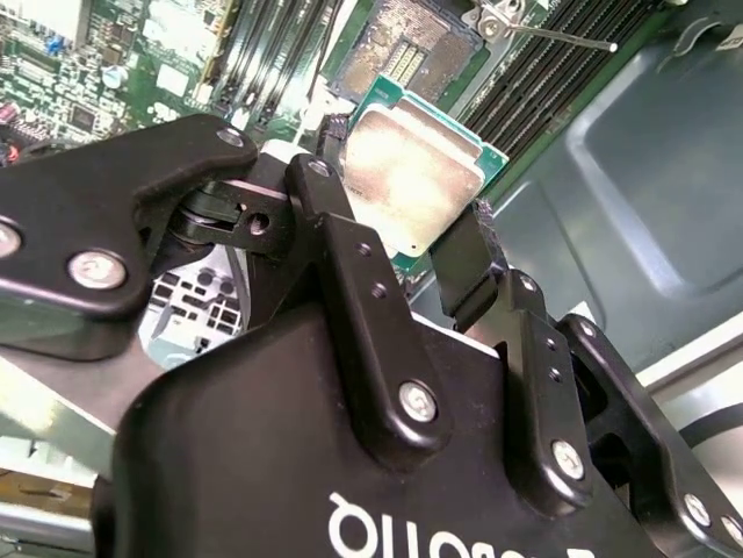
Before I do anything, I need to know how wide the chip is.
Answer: About 46mm, judging by the image.
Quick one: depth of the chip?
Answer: 146mm from the camera.
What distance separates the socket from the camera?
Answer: Roughly 213mm from the viewpoint.
